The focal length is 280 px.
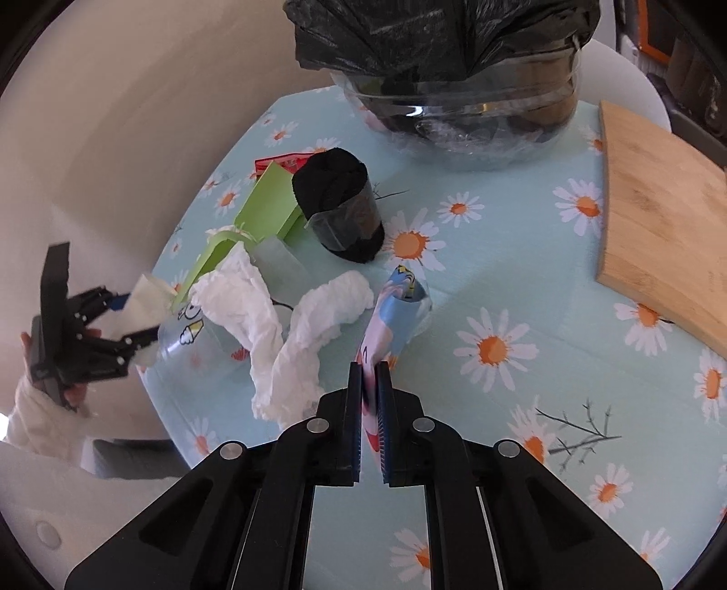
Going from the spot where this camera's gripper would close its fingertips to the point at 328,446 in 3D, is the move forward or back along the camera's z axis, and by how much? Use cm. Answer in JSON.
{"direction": "back", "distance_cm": 5.8}

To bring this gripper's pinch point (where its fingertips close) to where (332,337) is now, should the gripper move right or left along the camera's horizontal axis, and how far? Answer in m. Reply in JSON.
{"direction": "left", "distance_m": 0.023}

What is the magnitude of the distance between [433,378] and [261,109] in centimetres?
63.6

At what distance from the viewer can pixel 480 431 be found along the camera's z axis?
15.3cm

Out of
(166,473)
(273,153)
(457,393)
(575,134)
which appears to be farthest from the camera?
(166,473)

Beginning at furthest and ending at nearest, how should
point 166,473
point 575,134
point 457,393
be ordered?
point 166,473 → point 575,134 → point 457,393

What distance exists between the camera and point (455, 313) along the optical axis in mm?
186

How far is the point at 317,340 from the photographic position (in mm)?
188

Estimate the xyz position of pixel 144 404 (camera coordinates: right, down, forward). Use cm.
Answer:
(-56.7, 26.6, 52.5)

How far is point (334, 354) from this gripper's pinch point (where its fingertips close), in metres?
0.086

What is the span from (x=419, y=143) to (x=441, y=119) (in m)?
0.051

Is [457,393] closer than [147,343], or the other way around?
[457,393]

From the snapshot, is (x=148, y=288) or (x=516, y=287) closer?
(x=516, y=287)

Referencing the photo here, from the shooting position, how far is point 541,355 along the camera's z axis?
0.501 ft

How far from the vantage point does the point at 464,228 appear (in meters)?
0.205

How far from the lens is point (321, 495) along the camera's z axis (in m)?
0.175

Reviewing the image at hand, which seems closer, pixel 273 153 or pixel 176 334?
pixel 176 334

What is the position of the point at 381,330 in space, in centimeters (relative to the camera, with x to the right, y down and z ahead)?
(0.8, 1.2, 11.4)

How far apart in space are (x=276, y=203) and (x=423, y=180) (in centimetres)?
15.2

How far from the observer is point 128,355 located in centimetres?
19.8

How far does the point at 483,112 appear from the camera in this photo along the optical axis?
145mm

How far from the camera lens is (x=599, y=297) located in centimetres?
14.5

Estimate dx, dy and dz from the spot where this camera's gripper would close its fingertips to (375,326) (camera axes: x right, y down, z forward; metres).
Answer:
(0.005, -0.026, -0.013)

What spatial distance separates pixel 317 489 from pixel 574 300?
0.233 m

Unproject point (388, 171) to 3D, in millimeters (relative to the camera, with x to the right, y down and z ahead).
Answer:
(26, -130, 257)

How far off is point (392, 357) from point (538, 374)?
0.353 ft

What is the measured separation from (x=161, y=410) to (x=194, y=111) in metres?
0.528
